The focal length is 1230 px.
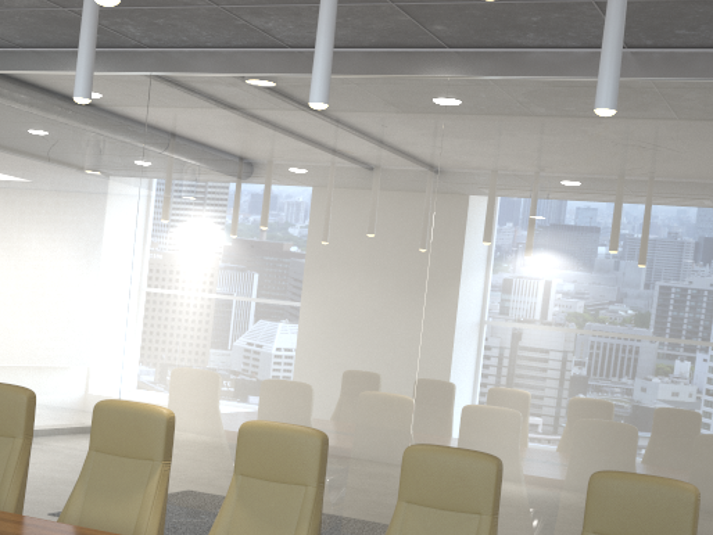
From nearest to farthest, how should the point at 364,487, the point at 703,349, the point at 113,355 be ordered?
the point at 703,349 → the point at 364,487 → the point at 113,355

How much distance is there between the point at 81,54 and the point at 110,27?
2.80m

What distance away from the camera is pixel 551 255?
22.6 feet

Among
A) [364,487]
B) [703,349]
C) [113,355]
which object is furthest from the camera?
[113,355]

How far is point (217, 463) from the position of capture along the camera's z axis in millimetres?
7544

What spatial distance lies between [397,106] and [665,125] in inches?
60.2

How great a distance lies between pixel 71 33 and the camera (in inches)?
304

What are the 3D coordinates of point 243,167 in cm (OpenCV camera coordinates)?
(-70, -62, 764)

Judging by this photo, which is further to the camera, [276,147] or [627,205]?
[276,147]

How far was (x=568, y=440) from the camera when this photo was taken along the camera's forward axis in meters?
6.75

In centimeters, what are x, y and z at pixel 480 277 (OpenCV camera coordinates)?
(70, 6, 702)

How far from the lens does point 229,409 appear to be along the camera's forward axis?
24.7 feet

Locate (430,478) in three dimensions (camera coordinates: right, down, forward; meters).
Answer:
(0.31, 0.89, 5.17)

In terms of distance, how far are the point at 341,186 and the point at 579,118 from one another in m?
1.43

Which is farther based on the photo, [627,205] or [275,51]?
[275,51]

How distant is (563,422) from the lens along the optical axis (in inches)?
266

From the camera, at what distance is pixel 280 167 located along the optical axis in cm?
754

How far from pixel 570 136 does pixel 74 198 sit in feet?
10.8

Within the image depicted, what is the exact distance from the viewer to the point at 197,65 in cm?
778

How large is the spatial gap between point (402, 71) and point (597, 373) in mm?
2073

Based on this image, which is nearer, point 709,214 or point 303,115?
point 709,214

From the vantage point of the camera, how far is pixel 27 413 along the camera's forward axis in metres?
6.00

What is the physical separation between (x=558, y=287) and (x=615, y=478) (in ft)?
6.84
